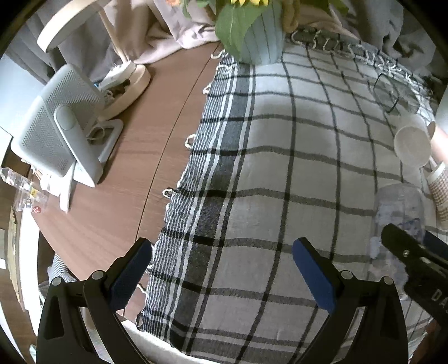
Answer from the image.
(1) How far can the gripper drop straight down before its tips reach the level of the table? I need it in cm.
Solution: The drop is 5 cm.
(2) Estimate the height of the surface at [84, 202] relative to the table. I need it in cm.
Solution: Its height is 0 cm.
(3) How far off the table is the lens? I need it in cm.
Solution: It's 18 cm up.
